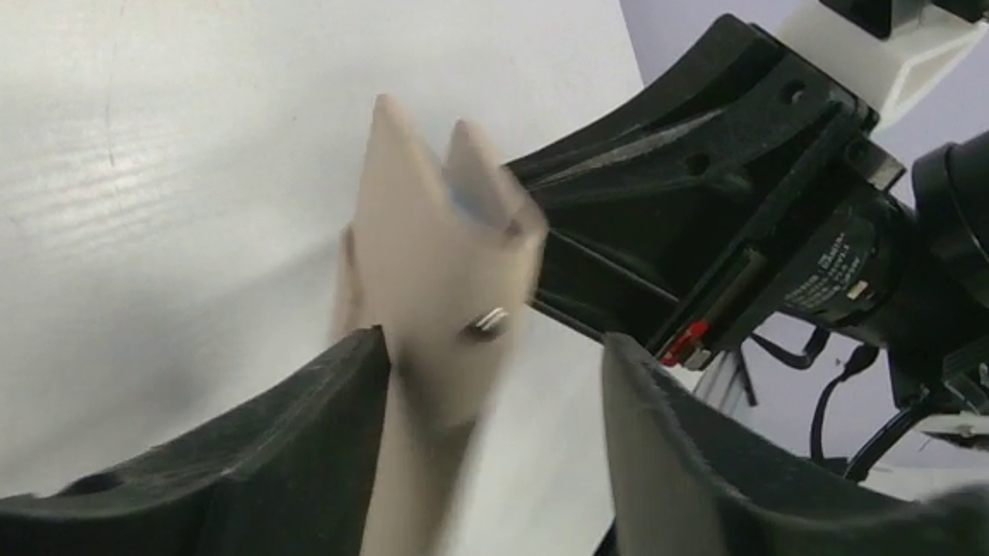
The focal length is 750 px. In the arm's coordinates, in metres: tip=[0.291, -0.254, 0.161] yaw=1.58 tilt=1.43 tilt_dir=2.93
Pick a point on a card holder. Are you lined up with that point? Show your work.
Card holder: pixel (435, 271)
Spot straight below the gripper: (85, 424)
Gap right in the image ~ -0.021 m (as if seen from straight overhead; perspective puts the point's pixel right of the landing spot)
Gap up in the image ~ 0.008 m
Image right, in the arm's axes = (cos(yaw), sin(yaw)) = (cos(1.58), sin(1.58)) = (-0.009, 1.000)
Image up, in the arm's axes = (-sin(yaw), cos(yaw)) = (-1.000, -0.009)
Move = gap right * image right + gap up * image up = -0.021 * (-0.009, 1.000) + 0.008 * (-1.000, -0.009) = (-0.008, -0.021) m
Target = tip + move = (0.291, -0.254) + (-0.008, -0.021) = (0.283, -0.275) m
Length of the move = sqrt((-0.008)**2 + (-0.021)**2) = 0.022 m
Lined up (within 0.02 m)? 0.022 >= 0.02, so no
